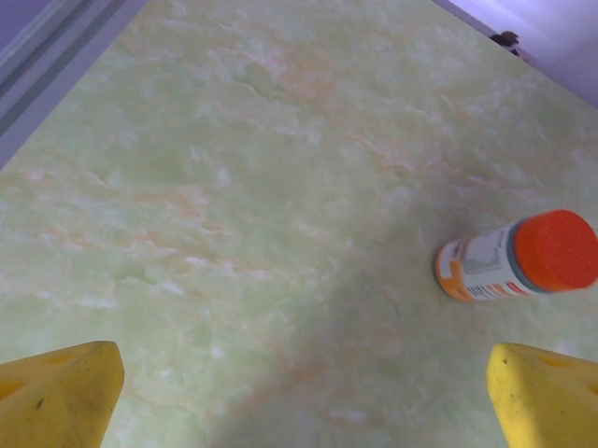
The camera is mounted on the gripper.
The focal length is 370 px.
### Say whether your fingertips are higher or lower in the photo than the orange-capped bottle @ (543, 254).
Lower.

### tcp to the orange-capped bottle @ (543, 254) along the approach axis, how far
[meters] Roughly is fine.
0.12

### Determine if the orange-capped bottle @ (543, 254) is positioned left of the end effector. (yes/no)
No.

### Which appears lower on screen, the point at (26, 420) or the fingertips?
The point at (26, 420).

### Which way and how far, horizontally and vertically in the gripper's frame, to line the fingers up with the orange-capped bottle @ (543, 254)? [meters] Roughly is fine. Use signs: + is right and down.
[0.15, 0.05]

